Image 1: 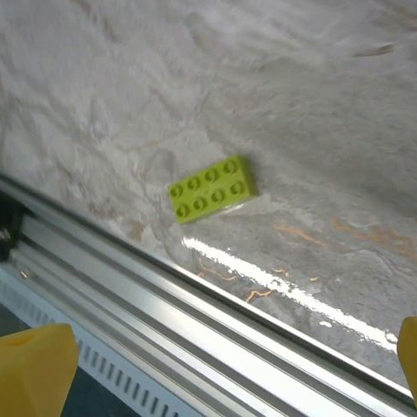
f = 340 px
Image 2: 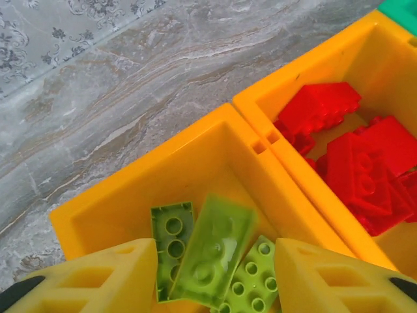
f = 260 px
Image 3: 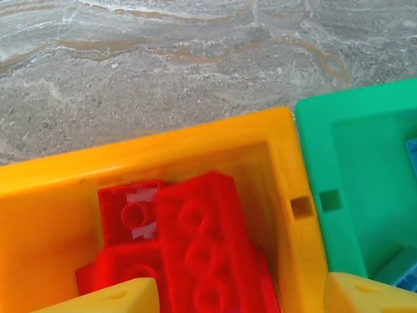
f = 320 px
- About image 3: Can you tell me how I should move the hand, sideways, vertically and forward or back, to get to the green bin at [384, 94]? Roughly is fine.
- The green bin at [384, 94] is 49 mm to the right, 48 mm up and 39 mm forward.
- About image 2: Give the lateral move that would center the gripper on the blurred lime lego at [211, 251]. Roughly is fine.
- 2 mm to the left to line up with the blurred lime lego at [211, 251].
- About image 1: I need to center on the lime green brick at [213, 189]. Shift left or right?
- Looks like left.
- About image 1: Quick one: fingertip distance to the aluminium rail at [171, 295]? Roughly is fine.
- It's 209 mm.
